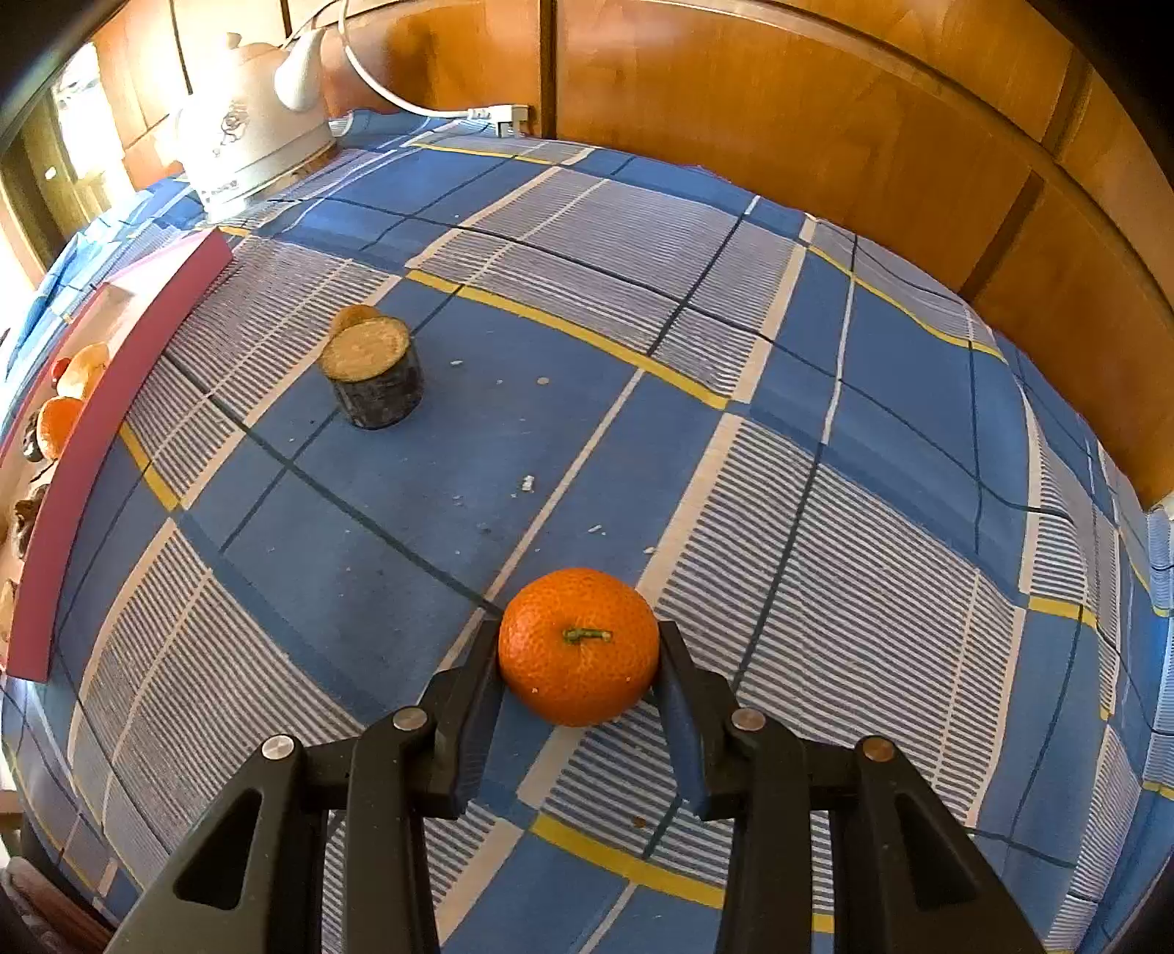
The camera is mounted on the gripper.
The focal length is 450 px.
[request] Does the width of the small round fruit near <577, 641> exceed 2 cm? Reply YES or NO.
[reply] YES
